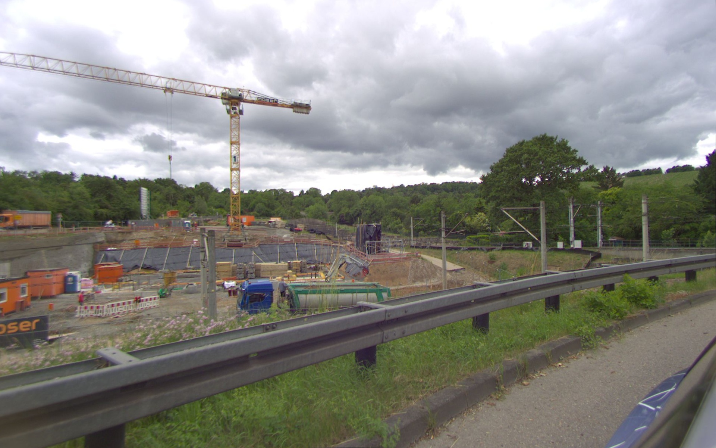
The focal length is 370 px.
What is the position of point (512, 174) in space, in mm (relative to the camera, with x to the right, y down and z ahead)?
(27050, -7371, 62780)

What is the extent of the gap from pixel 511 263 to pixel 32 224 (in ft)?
252

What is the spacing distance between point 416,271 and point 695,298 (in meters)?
44.8

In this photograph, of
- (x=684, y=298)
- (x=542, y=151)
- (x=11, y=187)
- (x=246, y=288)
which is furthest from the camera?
(x=11, y=187)

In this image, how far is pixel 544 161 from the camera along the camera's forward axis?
61435 mm

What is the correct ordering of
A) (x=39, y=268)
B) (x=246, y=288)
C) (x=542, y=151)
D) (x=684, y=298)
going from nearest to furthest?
(x=684, y=298)
(x=246, y=288)
(x=39, y=268)
(x=542, y=151)

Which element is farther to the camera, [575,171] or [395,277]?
[575,171]

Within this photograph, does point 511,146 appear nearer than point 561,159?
No

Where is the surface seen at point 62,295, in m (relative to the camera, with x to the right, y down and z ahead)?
(-31.97, 8.05, 40.76)

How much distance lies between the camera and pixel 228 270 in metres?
52.7

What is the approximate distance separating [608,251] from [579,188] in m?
26.6

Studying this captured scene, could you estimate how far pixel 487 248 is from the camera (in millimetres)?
59300

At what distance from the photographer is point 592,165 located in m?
62.8

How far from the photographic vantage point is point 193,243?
218 ft

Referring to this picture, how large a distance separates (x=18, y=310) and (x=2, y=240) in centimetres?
1749

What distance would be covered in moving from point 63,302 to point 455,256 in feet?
167

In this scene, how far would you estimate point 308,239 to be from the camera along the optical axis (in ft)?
243

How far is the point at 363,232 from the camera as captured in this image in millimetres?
58073

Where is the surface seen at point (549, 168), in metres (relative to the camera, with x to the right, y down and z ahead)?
(31.20, -7.83, 58.93)

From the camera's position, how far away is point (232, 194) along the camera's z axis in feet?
230

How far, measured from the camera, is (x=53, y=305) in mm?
35850

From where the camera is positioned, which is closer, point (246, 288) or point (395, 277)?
point (246, 288)

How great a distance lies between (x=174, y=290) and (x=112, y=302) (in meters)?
6.65
